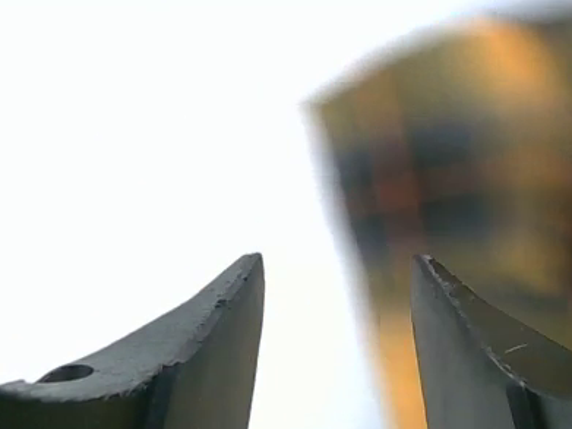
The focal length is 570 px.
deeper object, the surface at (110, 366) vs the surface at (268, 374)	surface at (268, 374)
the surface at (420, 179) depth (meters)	0.228
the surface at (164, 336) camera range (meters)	0.095
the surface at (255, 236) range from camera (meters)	0.283
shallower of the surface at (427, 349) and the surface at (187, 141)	surface at (427, 349)
